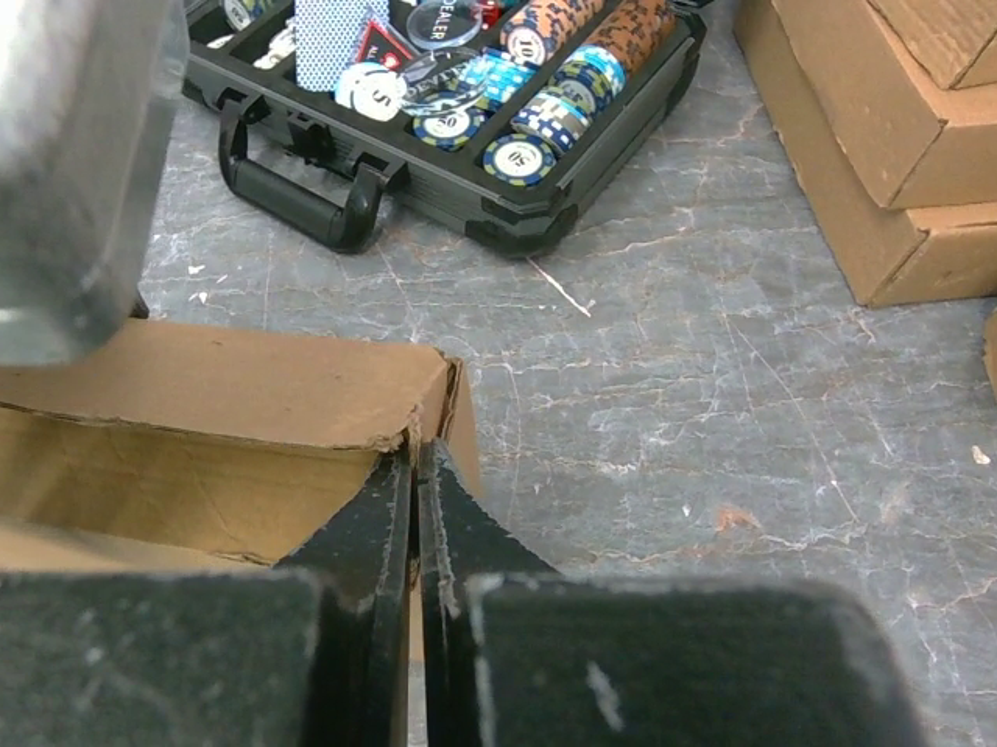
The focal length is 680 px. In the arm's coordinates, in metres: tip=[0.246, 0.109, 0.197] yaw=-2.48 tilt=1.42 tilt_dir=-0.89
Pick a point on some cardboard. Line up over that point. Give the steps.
Cardboard: at (924, 252)
Going straight down, the gripper lands at: (472, 617)
Offset right in the image ≈ 0.228 m
Offset up in the image ≈ 0.155 m
Image right, in the arm's axes = (cos(yaw), sin(yaw)) = (cos(-2.48), sin(-2.48)) = (-0.789, -0.614)
Image up, in the arm's axes = (-sin(yaw), cos(yaw)) = (0.614, -0.789)
Move = offset right × image right + offset up × image up = 0.228 × (-0.789, -0.614) + 0.155 × (0.614, -0.789) = (-0.085, -0.262) m
Target = tip + move = (0.246, 0.109) + (-0.085, -0.262) = (0.161, -0.153) m
Length of the move = √((-0.085)² + (-0.262)²) = 0.275 m
Lined up before moving (within 0.02 m)? 0.275 ≥ 0.02, so no
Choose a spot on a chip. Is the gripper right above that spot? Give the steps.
Chip: at (516, 159)
Going straight down, the gripper lands at: (472, 617)
Offset right in the image ≈ 0.036 m
Offset up in the image ≈ 0.240 m
Image right, in the arm's axes = (cos(yaw), sin(yaw)) = (cos(-2.48), sin(-2.48)) = (-0.789, -0.614)
Image up, in the arm's axes = (-sin(yaw), cos(yaw)) = (0.614, -0.789)
Move = offset right × image right + offset up × image up = 0.036 × (-0.789, -0.614) + 0.240 × (0.614, -0.789) = (0.119, -0.211) m
Target = tip + move = (0.246, 0.109) + (0.119, -0.211) = (0.365, -0.102) m
Length of the move = √(0.119² + (-0.211)²) = 0.242 m
Lined up (within 0.02 m)? 0.242 ≥ 0.02, so no
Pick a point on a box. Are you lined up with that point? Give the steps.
Box: at (983, 42)
Going straight down, the gripper lands at: (472, 617)
Offset right in the image ≈ 0.224 m
Offset up in the image ≈ 0.195 m
Image right, in the arm's axes = (cos(yaw), sin(yaw)) = (cos(-2.48), sin(-2.48)) = (-0.789, -0.614)
Image up, in the arm's axes = (-sin(yaw), cos(yaw)) = (0.614, -0.789)
Move = offset right × image right + offset up × image up = 0.224 × (-0.789, -0.614) + 0.195 × (0.614, -0.789) = (-0.057, -0.291) m
Target = tip + move = (0.246, 0.109) + (-0.057, -0.291) = (0.189, -0.182) m
Length of the move = √((-0.057)² + (-0.291)²) = 0.297 m
Lined up (within 0.02 m)? 0.297 ≥ 0.02, so no
